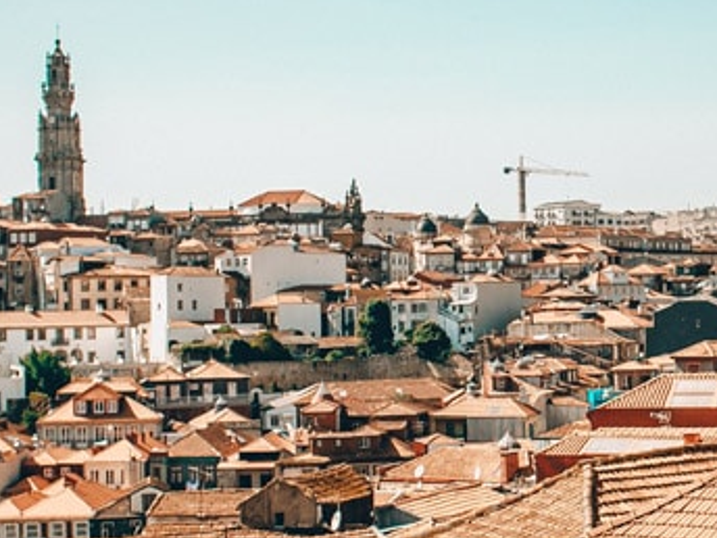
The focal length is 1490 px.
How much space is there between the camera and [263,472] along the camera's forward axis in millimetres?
75106

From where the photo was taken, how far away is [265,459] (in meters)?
76.1

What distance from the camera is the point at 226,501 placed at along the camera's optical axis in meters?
50.5

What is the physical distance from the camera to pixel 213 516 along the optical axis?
4714cm

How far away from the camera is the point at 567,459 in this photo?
32807 millimetres

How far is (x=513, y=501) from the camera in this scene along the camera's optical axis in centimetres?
2016

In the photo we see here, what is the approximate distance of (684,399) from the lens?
35.0m

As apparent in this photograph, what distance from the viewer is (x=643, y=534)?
16.2 m

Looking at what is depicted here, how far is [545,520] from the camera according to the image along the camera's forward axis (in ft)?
62.5

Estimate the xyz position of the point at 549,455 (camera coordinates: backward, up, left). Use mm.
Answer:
(-33555, -4261, -4330)

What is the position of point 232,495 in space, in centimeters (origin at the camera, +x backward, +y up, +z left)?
(-5198, -777, 422)

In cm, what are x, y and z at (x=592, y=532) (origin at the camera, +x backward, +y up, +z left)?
(-1675, -302, -267)
